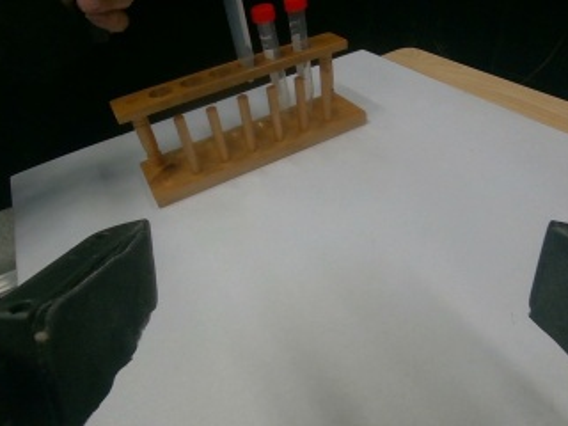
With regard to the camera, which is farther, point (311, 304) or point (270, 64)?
point (270, 64)

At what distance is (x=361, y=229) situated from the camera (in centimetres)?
31.3

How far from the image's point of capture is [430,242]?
292 mm

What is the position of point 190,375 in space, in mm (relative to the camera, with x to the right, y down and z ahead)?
(-57, 100, 241)

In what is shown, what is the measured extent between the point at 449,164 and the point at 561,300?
1.006 ft

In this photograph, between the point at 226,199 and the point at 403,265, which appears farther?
the point at 226,199

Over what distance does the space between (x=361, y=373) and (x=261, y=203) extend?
0.177 meters

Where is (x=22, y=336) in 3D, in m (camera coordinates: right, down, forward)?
(-0.037, 0.018, 0.057)

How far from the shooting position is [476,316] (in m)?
0.241

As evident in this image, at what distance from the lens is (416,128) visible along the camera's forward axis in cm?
41.0

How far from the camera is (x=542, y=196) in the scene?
0.310m

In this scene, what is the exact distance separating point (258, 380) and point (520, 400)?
0.482 feet

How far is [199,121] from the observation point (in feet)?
1.597

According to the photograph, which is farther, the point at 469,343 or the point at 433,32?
the point at 433,32

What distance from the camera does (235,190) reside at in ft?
1.222

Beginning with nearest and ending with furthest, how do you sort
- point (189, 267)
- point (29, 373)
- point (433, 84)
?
1. point (29, 373)
2. point (189, 267)
3. point (433, 84)

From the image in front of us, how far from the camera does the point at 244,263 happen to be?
0.997ft

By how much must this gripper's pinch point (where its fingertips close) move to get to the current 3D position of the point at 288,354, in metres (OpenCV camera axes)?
(-0.011, 0.082, 0.130)

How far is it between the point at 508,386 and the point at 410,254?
106 millimetres

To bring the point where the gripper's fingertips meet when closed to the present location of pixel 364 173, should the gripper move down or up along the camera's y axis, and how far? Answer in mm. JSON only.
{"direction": "up", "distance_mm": 45}

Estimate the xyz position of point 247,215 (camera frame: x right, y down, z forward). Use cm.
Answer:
(-3.2, 0.2, 34.4)

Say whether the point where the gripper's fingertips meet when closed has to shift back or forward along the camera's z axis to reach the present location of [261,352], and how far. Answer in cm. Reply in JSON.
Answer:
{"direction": "forward", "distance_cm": 13.4}

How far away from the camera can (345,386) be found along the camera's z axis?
0.730ft

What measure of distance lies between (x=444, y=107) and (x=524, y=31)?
44.78 inches

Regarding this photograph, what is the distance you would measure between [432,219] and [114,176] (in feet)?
1.064

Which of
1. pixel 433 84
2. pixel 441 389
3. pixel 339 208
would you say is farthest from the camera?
pixel 433 84

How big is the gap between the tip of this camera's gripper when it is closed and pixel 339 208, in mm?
225
